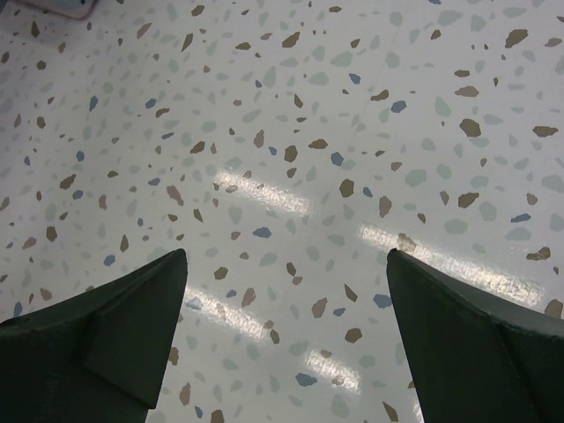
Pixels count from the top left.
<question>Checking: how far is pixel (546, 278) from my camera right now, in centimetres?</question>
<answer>I'd say 28.8cm.</answer>
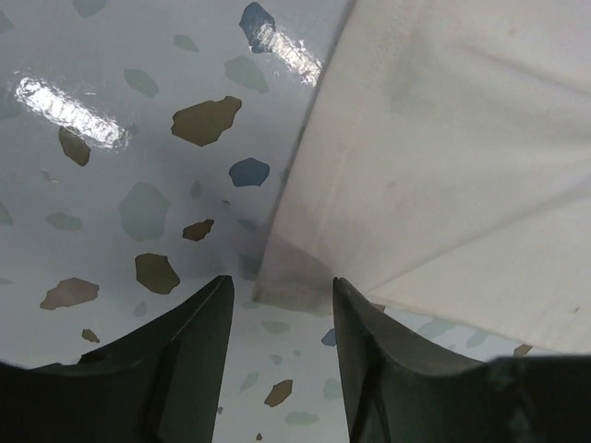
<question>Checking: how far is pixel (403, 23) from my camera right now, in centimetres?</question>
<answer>I'd say 13.5cm.</answer>
